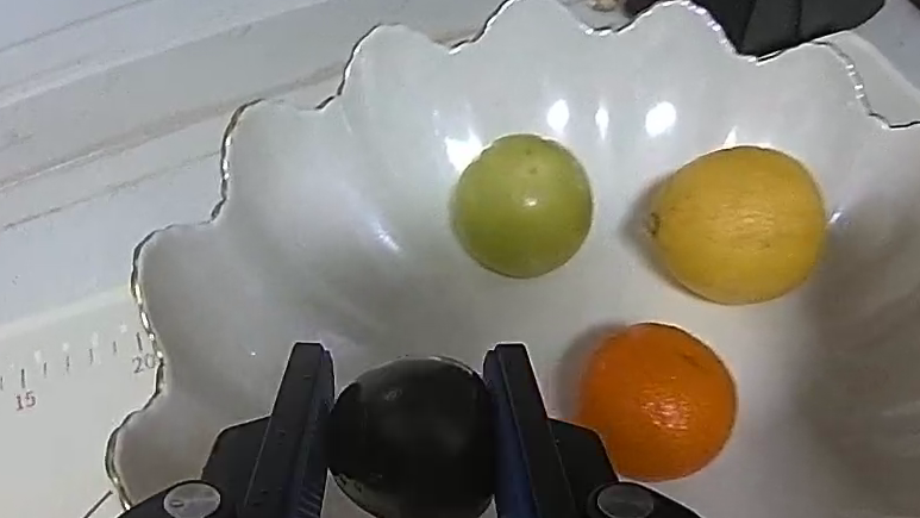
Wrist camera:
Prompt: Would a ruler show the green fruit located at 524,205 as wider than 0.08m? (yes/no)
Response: no

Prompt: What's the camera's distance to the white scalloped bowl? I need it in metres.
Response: 0.197m from the camera.

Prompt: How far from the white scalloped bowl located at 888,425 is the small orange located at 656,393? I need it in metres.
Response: 0.099m or so.

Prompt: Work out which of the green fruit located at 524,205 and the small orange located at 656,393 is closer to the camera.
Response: It looks like the small orange is nearer.

